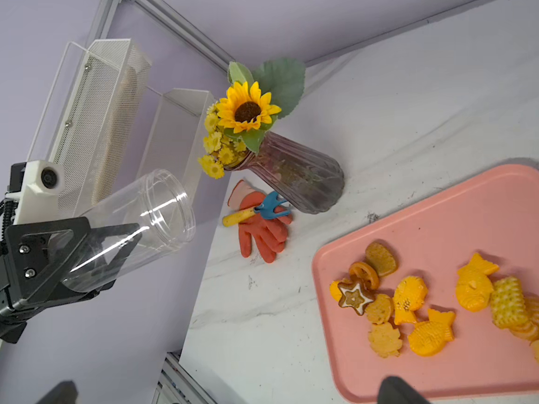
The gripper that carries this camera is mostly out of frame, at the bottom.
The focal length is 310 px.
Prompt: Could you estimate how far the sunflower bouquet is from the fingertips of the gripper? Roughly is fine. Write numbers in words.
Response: thirty-six centimetres

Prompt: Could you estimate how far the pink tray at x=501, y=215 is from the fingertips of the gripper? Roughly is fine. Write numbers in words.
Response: forty-two centimetres

